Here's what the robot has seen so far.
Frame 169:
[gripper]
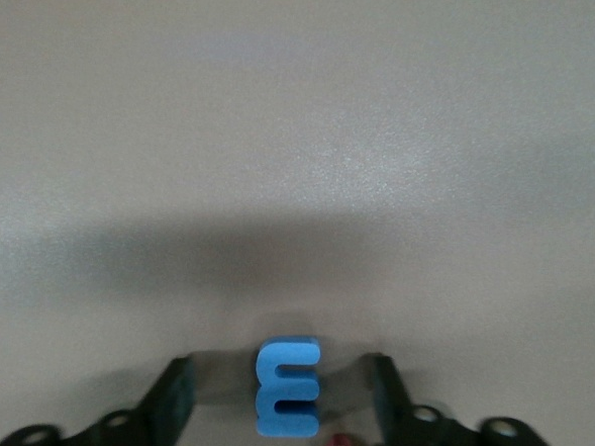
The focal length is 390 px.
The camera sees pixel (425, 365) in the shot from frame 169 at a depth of 15 cm.
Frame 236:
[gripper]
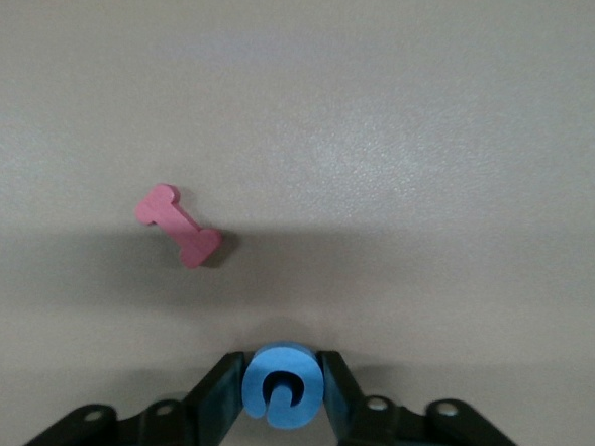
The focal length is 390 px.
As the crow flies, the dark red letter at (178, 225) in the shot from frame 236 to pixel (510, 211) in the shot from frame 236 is 12 cm.
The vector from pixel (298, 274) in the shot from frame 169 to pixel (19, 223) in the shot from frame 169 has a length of 11 cm.
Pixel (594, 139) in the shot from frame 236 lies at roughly 14 cm from the camera.
